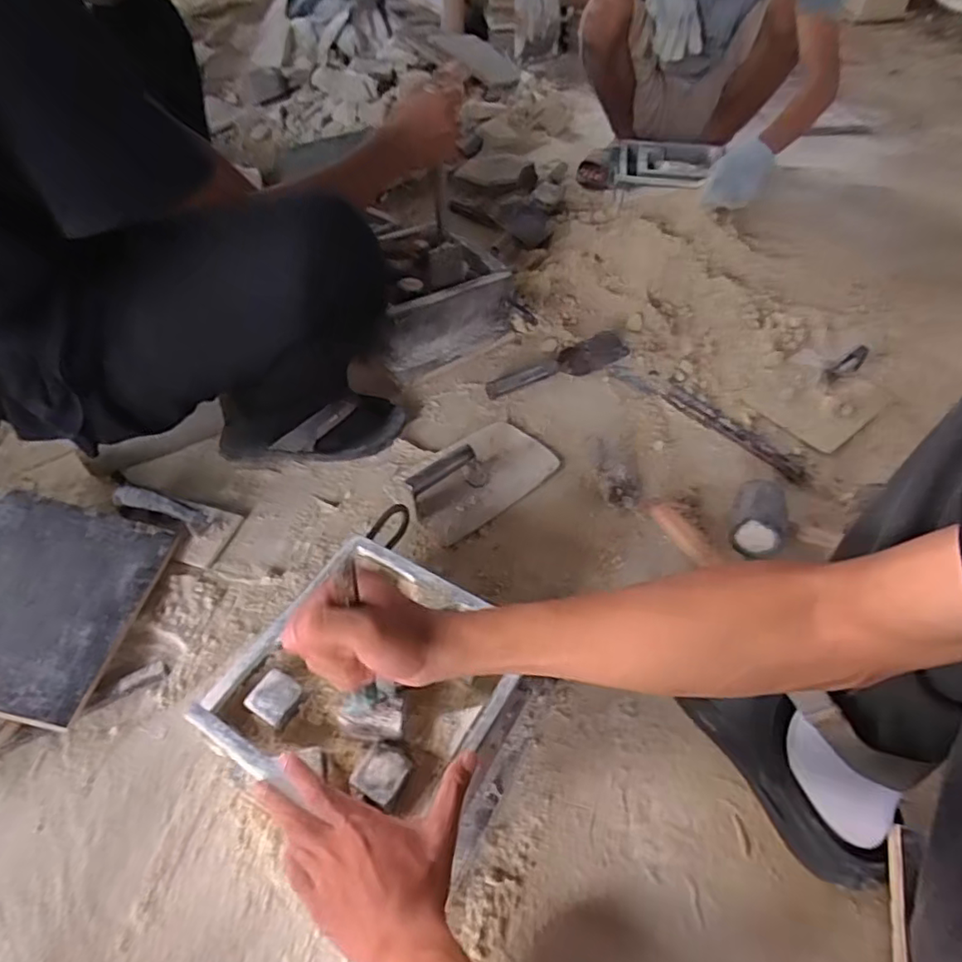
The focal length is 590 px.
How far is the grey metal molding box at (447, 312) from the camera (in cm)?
97.9
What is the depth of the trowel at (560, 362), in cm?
98.9
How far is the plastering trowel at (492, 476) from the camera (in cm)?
81.5
